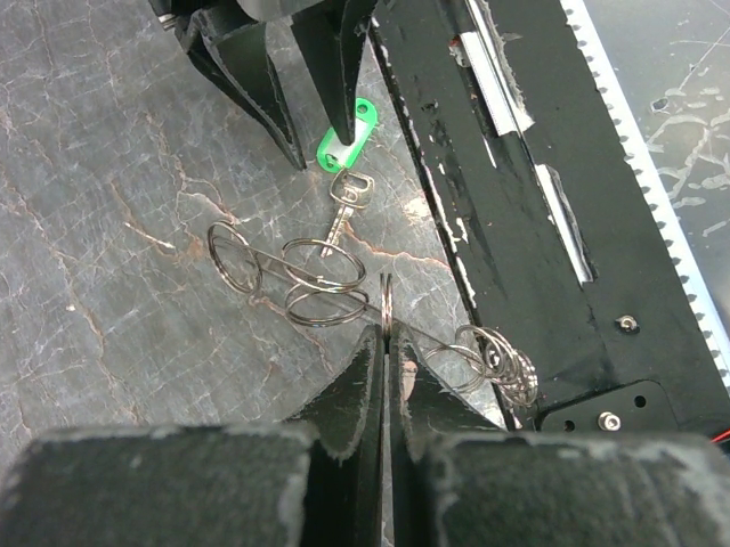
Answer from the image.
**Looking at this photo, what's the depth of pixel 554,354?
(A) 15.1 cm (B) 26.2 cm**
(B)

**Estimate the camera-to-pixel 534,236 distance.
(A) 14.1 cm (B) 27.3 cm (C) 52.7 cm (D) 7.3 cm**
(B)

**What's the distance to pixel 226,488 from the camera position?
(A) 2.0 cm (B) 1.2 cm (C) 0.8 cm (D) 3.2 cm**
(D)

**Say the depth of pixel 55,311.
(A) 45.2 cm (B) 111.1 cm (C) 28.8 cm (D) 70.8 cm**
(C)

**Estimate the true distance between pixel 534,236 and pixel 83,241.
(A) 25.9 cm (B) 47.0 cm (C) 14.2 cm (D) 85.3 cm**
(A)

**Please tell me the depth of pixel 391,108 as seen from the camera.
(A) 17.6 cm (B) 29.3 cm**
(B)

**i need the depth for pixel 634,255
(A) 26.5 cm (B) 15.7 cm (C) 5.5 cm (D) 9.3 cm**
(A)

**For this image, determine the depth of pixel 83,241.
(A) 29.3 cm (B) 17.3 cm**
(A)

